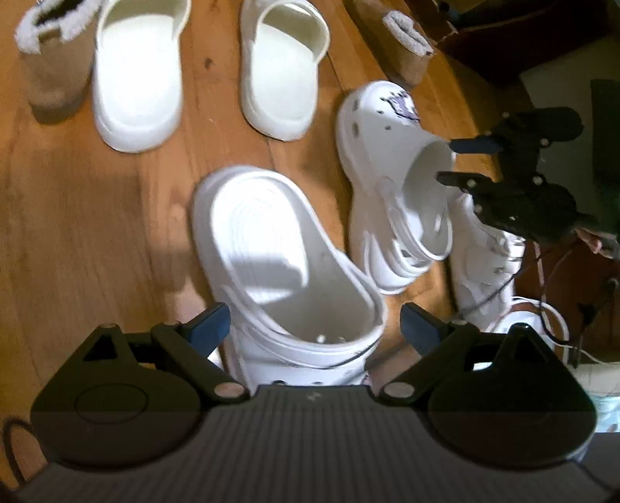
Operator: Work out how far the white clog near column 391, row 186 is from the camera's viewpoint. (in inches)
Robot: 10.8 in
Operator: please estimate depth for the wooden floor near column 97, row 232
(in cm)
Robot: 18.0 cm
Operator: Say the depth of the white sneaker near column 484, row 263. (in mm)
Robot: 371 mm
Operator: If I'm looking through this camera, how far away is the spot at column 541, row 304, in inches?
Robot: 20.5 in
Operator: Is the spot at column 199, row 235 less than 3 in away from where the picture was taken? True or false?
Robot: False
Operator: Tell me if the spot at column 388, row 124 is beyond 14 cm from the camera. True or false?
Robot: True
